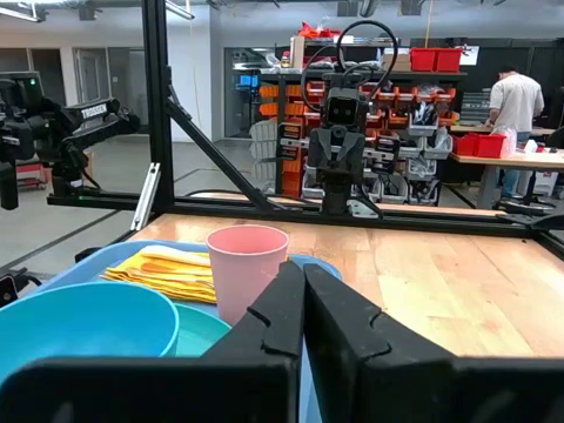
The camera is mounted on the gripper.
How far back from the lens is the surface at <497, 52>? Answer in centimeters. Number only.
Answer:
412.0
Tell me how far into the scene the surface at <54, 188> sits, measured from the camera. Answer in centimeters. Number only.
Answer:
77.0
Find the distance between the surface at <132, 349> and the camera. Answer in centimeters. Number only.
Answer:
30.4
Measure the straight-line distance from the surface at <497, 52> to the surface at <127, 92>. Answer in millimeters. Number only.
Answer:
4356
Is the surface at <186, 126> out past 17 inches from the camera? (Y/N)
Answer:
Y
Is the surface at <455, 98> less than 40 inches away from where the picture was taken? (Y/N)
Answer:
N
